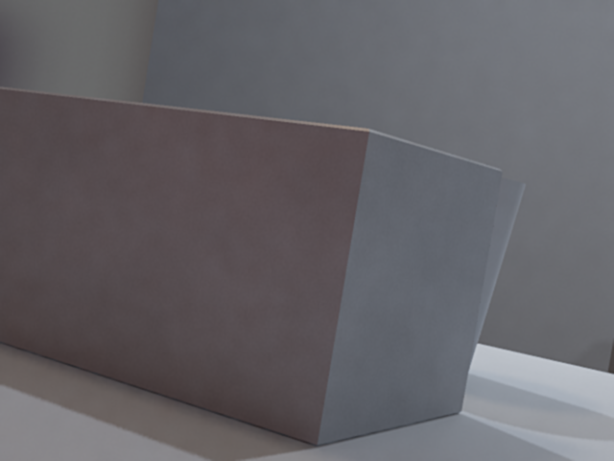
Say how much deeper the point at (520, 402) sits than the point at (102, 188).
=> 75 millimeters
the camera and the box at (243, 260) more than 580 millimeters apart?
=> no
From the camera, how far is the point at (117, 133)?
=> 314 millimeters
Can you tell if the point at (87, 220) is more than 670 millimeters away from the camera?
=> no
